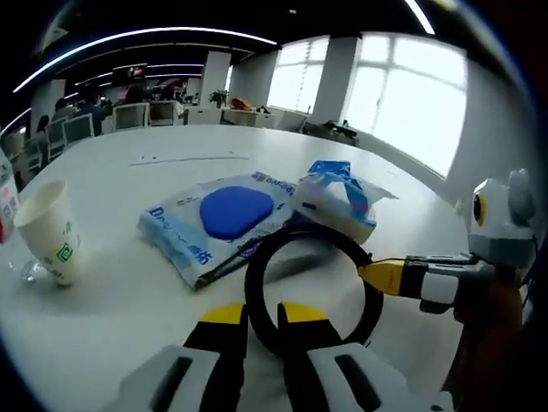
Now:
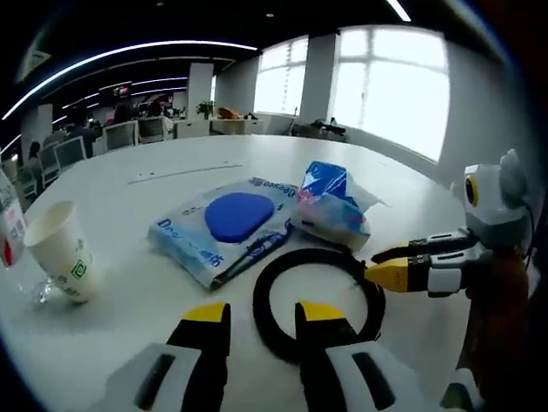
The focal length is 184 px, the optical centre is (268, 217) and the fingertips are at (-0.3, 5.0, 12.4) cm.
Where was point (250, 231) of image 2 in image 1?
[244, 229]
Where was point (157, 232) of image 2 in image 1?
[147, 221]
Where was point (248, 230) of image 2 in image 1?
[243, 228]
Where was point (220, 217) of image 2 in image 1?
[216, 211]
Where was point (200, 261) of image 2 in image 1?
[187, 257]
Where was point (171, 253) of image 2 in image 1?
[160, 244]
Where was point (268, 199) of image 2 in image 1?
[268, 197]
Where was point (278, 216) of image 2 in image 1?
[277, 216]
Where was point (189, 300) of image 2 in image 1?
[175, 296]
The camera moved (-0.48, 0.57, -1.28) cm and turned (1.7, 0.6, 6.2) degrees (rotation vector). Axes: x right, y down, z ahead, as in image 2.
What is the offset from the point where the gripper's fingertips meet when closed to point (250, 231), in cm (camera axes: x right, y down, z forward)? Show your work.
Same point in image 1: (244, 229)
Lens distortion: small
Corrected for the turn = (244, 229) rotated by (-1.7, -0.6, -6.2) degrees = (244, 237)
Disparity in x = 244 − 250 = -6 px, too small to triangulate
Estimated depth ≈ 21.4 cm
Right of the camera = (x − centre x) × depth ÷ focal length = (250 − 268) × 21.4 ÷ 184 = -2.1 cm
Down from the camera = (y − centre y) × depth ÷ focal length = (231 − 217) × 21.4 ÷ 184 = 1.6 cm
Offset = (right, down, depth) − fingertips = (-2.1, 1.6, 21.4) − (-0.3, 5.0, 12.4) = (-1.8, -3.4, 9.0) cm
Between the fingers? no
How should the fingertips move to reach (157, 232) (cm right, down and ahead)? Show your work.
Same point in image 1: (147, 221)
Lens distortion: too large to triangulate
Estimated depth ≈ 17.6 cm
Right of the camera ≈ -12.3 cm
Down from the camera ≈ 1.6 cm
Offset = (right, down, depth) − fingertips = (-12.3, 1.6, 17.6) − (-0.3, 5.0, 12.4) = (-12.0, -3.4, 5.2) cm
Between the fingers? no
